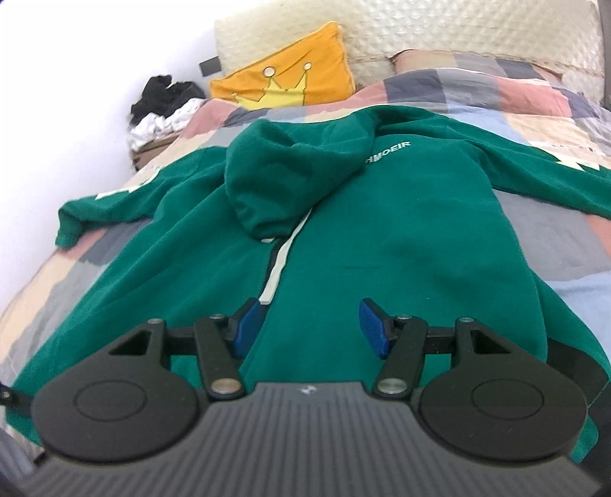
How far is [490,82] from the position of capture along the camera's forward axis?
0.583 m

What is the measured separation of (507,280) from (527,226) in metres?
0.151

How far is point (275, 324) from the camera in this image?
0.777 feet

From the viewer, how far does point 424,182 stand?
321 mm

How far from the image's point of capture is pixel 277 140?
0.328m

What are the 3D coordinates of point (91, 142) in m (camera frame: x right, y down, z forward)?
(-0.995, -0.421, 0.933)

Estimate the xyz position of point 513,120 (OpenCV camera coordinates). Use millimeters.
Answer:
(526, -299, 545)

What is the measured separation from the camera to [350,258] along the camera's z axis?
0.920 ft

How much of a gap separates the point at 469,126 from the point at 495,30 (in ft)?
2.395

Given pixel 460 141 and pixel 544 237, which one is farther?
pixel 460 141

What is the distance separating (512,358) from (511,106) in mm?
810

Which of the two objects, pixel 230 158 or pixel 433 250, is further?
pixel 230 158

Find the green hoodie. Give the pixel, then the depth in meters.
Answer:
(382,229), 0.297 meters

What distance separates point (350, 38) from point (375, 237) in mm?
986

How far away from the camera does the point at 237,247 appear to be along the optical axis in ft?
1.094

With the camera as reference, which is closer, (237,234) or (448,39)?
(237,234)

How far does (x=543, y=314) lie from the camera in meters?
0.160

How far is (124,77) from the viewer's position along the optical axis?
39.58 inches

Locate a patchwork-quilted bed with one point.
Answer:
(554, 245)
